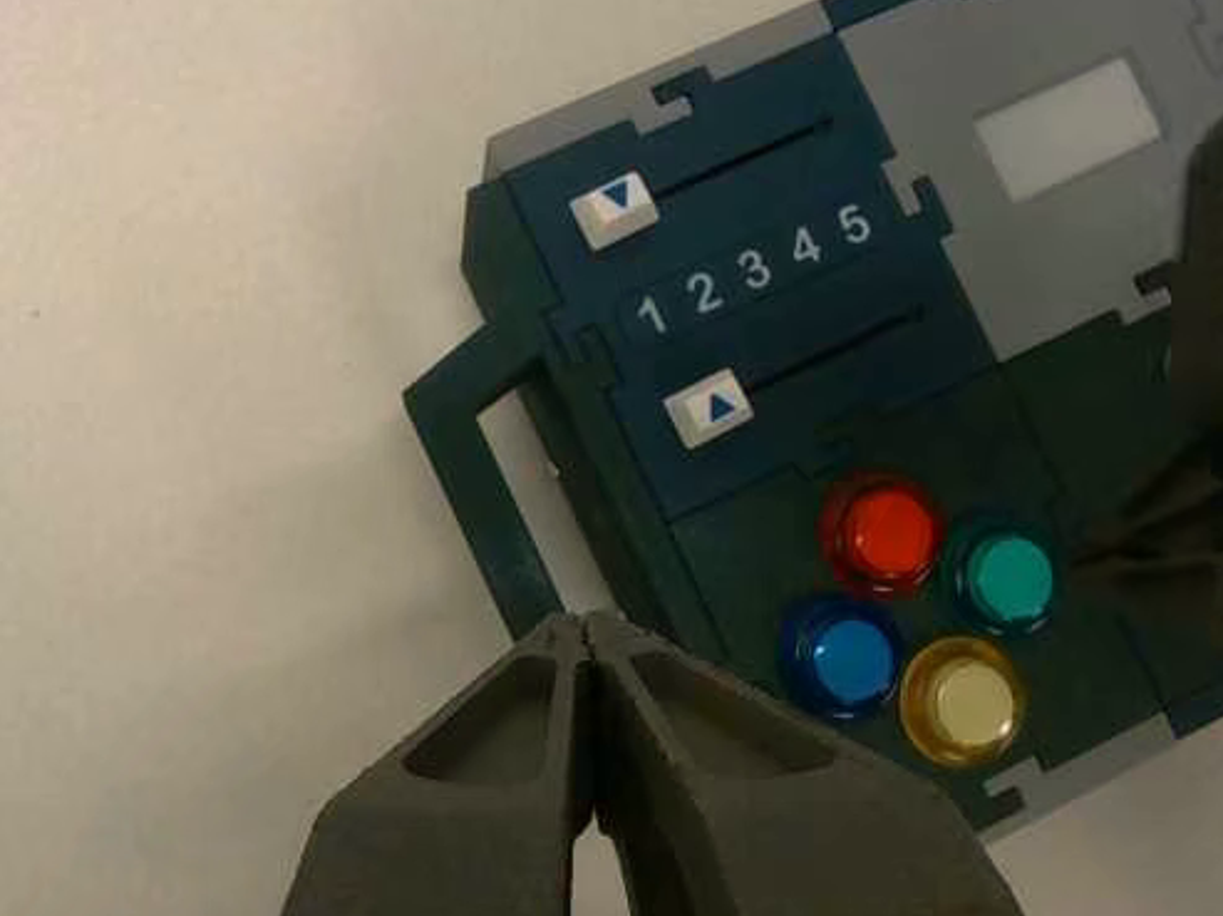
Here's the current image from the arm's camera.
[INFO] sensor-to-green button near (1008, 574) distance: 270 mm
[INFO] the green button near (1008, 574) aperture needed: 23 mm
